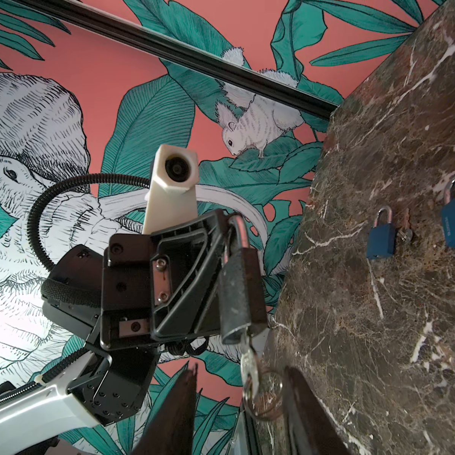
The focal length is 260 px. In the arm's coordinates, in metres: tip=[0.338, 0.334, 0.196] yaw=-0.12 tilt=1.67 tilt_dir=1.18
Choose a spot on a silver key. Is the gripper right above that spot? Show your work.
Silver key: pixel (248, 364)
Where the gripper would land: (244, 385)
Gap right in the image: about 0.009 m
Gap up in the image: about -0.003 m
Image right, in the arm's axes = (cos(yaw), sin(yaw)) = (cos(-0.12), sin(-0.12)) = (0.993, -0.120)
Image up, in the arm's axes = (-sin(yaw), cos(yaw)) = (0.120, 0.993)
Move = gap right * image right + gap up * image up = 0.009 * (0.993, -0.120) + (-0.003) * (0.120, 0.993) = (0.009, -0.004) m
Target = tip + move = (0.338, 0.334) + (0.009, -0.004) = (0.347, 0.330) m
Length of the move = sqrt(0.009^2 + (-0.004)^2) = 0.010 m
Lined up (within 0.02 m)? 0.010 < 0.02, so yes
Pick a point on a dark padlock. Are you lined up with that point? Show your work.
Dark padlock: pixel (240, 283)
Where the gripper would land: (244, 385)
Gap right in the image: about 0.033 m
Gap up in the image: about 0.005 m
Image right, in the arm's axes = (cos(yaw), sin(yaw)) = (cos(-0.12), sin(-0.12)) = (0.993, -0.120)
Image up, in the arm's axes = (-sin(yaw), cos(yaw)) = (0.120, 0.993)
Move = gap right * image right + gap up * image up = 0.033 * (0.993, -0.120) + 0.005 * (0.120, 0.993) = (0.033, 0.001) m
Target = tip + move = (0.338, 0.334) + (0.033, 0.001) = (0.371, 0.335) m
Length of the move = sqrt(0.033^2 + 0.001^2) = 0.033 m
Lined up (within 0.02 m)? 0.033 >= 0.02, so no
